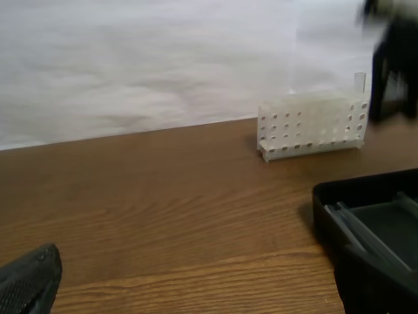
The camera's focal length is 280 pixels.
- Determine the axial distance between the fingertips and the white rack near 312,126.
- 375 millimeters
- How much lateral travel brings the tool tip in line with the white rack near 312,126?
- right by 180 millimeters
